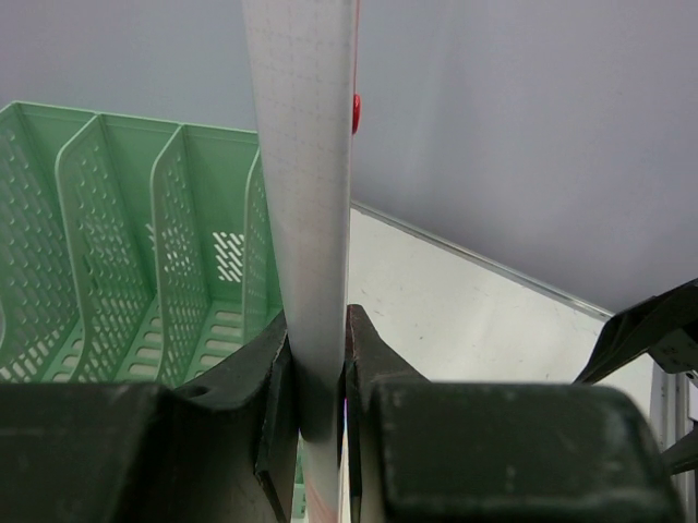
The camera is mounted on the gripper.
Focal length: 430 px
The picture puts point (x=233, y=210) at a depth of 486 mm.
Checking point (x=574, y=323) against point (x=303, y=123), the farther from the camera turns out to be point (x=574, y=323).
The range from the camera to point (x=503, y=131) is 638 mm.
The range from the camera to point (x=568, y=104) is 575 mm.
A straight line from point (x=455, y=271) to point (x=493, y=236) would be 109 mm long.
